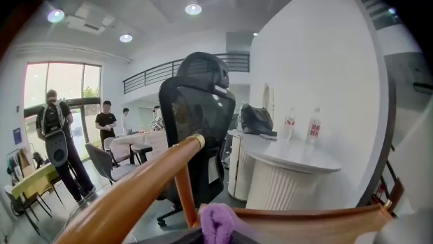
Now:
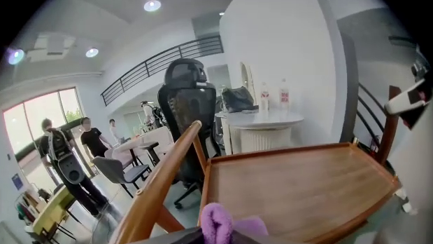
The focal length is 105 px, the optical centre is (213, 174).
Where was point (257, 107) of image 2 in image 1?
[275, 134]
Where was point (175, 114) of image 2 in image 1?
[177, 118]
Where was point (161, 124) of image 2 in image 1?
hidden
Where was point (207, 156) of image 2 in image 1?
[206, 178]
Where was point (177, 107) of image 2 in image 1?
[182, 110]
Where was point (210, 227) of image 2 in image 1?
on the gripper
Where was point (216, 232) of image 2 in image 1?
on the gripper
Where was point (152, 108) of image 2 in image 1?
hidden
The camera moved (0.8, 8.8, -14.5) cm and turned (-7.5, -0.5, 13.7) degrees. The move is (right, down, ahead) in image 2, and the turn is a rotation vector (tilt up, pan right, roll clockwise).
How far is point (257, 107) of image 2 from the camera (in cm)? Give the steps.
In image 1: (275, 134)
Lens distortion: too large to triangulate
Estimated depth: about 88.9 cm
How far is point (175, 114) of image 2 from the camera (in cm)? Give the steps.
In image 1: (177, 118)
Lens distortion: too large to triangulate
Estimated depth: about 48.8 cm
